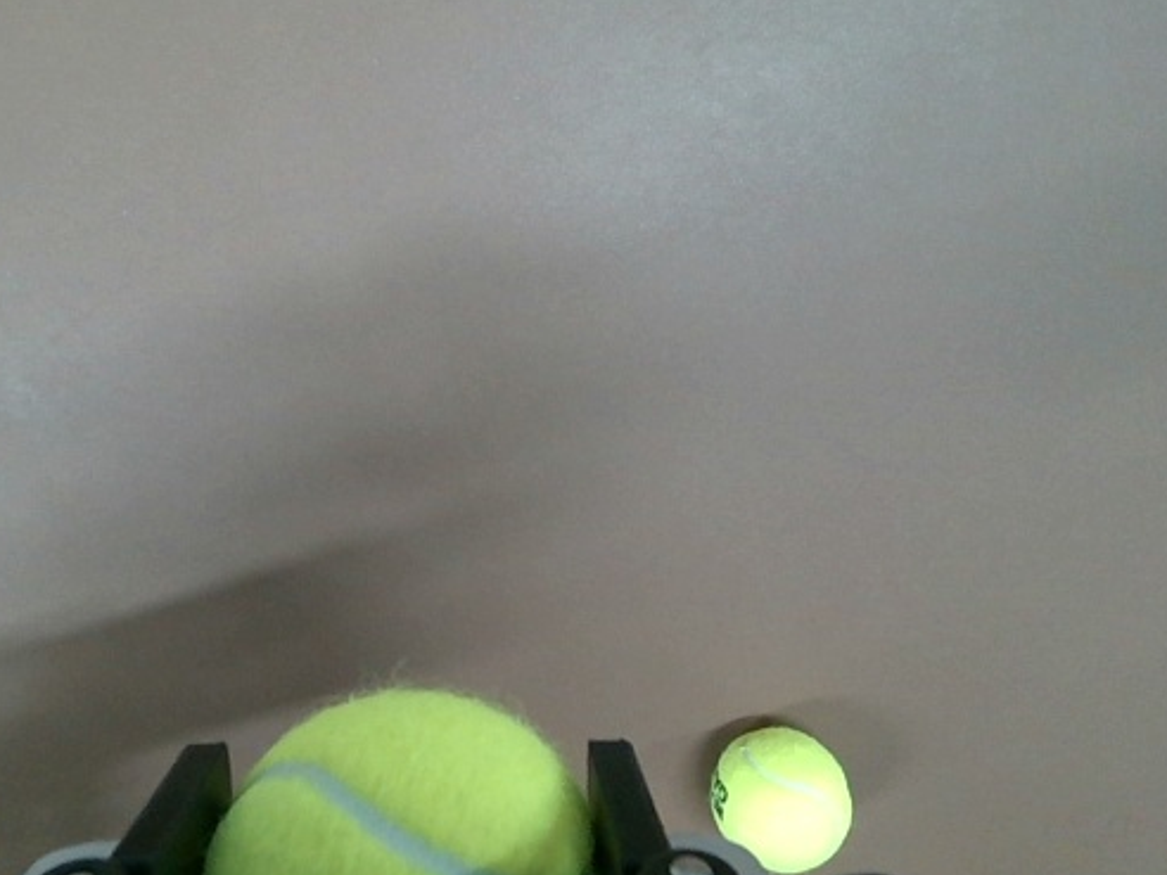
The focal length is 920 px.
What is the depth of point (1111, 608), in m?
0.454
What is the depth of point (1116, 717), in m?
0.469
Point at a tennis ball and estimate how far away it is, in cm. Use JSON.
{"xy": [402, 857], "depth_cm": 12.0}
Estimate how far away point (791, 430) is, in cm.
44.5
